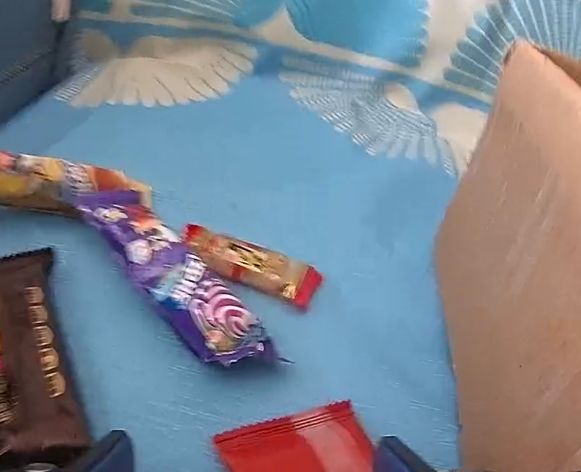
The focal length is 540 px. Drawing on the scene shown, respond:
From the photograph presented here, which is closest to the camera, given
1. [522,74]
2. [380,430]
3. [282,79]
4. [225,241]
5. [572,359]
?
[572,359]

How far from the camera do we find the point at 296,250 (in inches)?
10.91

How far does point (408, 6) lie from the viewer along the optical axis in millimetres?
459

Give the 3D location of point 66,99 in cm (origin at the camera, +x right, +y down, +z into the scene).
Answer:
(-17.4, -11.3, 39.4)

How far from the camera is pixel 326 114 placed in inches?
16.93

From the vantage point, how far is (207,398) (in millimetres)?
191

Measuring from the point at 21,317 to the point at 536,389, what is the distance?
7.25 inches

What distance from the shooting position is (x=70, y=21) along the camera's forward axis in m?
0.44

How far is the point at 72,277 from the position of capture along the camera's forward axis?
0.23 metres

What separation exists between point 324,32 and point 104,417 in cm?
39.7

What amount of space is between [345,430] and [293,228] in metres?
0.13

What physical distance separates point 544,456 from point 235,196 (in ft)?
0.73

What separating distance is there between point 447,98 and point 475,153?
0.802ft

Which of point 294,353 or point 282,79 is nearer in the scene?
point 294,353

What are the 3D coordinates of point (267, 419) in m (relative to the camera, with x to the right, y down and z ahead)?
(-0.008, 0.067, 0.188)

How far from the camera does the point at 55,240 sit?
24.6cm

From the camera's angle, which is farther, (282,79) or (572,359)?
(282,79)

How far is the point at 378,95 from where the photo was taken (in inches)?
18.85

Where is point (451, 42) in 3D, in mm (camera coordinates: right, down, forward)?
(150, -183, 465)

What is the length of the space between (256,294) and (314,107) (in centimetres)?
23.7

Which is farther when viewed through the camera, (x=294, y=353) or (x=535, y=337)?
(x=294, y=353)

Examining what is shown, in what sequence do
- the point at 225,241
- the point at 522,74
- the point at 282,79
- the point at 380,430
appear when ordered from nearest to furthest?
the point at 380,430 < the point at 522,74 < the point at 225,241 < the point at 282,79

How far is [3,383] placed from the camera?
0.16 meters
